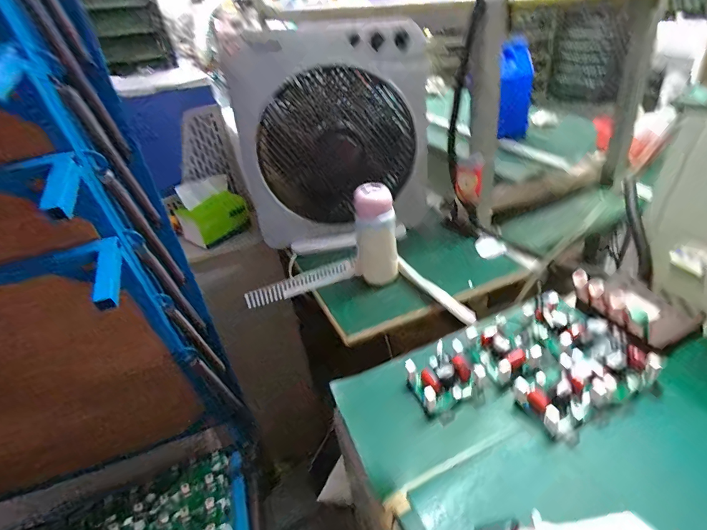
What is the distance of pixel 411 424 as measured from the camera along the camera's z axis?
1.733 feet

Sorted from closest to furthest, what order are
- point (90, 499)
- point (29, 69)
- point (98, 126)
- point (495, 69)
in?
point (29, 69) → point (98, 126) → point (495, 69) → point (90, 499)

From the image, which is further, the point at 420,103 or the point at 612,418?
the point at 420,103

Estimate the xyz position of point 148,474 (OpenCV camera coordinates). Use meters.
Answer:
(-0.499, 0.516, 1.087)

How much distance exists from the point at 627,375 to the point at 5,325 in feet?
2.958

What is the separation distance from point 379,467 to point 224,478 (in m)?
0.623

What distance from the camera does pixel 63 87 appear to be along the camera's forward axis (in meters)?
0.591

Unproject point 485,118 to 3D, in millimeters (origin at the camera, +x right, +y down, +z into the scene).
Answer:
(280, -309, 856)

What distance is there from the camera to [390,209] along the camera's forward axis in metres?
0.729

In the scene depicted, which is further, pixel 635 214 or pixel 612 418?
pixel 635 214

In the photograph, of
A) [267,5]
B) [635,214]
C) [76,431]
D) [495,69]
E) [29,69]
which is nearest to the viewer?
[29,69]

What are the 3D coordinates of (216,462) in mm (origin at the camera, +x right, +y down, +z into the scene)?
(-316, 462, 1015)

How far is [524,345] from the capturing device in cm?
55.8

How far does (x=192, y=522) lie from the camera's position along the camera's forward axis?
0.871 metres

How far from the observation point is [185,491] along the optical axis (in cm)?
93.0

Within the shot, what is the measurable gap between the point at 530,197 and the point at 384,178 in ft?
1.276

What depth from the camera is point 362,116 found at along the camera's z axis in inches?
33.73

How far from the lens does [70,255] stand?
0.636m

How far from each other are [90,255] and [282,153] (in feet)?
1.375

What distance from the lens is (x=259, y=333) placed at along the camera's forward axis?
1.166 m

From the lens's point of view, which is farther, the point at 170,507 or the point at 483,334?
the point at 170,507

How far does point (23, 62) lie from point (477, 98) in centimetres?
71.5

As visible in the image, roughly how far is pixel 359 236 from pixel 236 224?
1.269ft
